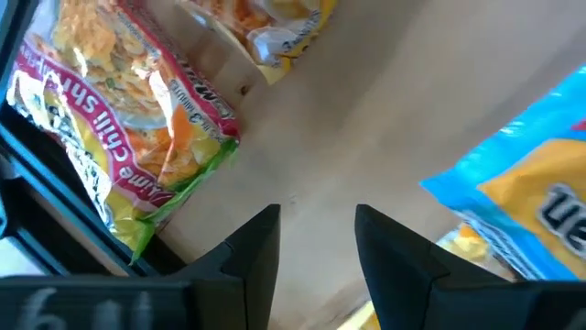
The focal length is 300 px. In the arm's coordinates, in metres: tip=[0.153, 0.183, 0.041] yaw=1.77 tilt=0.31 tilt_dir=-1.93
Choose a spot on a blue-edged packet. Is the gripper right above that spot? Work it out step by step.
Blue-edged packet: pixel (522, 202)
Where the gripper would land: (339, 187)
Gap right in the image ≈ 0.065 m
Gap up in the image ≈ 0.010 m (measured parallel to the ground, though from here the point appears below the landing spot)
Image right, in the arm's axes = (cos(yaw), sin(yaw)) = (cos(1.77), sin(1.77)) = (-0.198, 0.980)
Image up, in the arm's axes = (-sin(yaw), cos(yaw)) = (-0.980, -0.198)
Move = gap right · image right + gap up · image up = 0.065 · (-0.198, 0.980) + 0.010 · (-0.980, -0.198) = (-0.023, 0.062) m
New position = tip + move = (0.153, 0.183) + (-0.023, 0.062) = (0.130, 0.245) m
Distance to move = √((-0.023)² + 0.062²) = 0.066 m
Lined up (within 0.02 m)? 0.066 ≥ 0.02, so no
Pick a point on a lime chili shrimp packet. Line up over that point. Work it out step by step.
Lime chili shrimp packet: pixel (120, 137)
Where the gripper would land: (339, 187)
Gap right in the image ≈ -0.100 m
Gap up in the image ≈ 0.027 m
Image right, in the arm's axes = (cos(yaw), sin(yaw)) = (cos(1.77), sin(1.77)) = (-0.198, 0.980)
Image up, in the arm's axes = (-sin(yaw), cos(yaw)) = (-0.980, -0.198)
Move = gap right · image right + gap up · image up = -0.100 · (-0.198, 0.980) + 0.027 · (-0.980, -0.198) = (-0.007, -0.103) m
New position = tip + move = (0.153, 0.183) + (-0.007, -0.103) = (0.146, 0.080) m
Distance to move = √((-0.007)² + (-0.103)²) = 0.103 m
Lined up before the move (within 0.02 m)? 0.103 ≥ 0.02, so no
